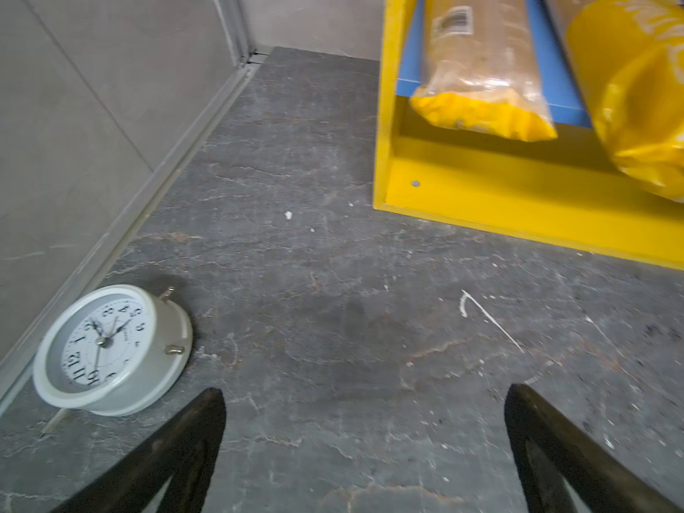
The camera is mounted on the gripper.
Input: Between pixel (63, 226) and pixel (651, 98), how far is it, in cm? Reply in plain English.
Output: Measured in 3D, the distance from pixel (651, 98) to pixel (63, 226) is 51.7 centimeters.
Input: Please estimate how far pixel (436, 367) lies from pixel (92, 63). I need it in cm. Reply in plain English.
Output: Taking depth into account, pixel (436, 367) and pixel (92, 63) are 46.2 centimeters apart.
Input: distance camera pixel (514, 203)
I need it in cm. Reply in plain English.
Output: Pixel (514, 203) is at a depth of 30.6 centimeters.
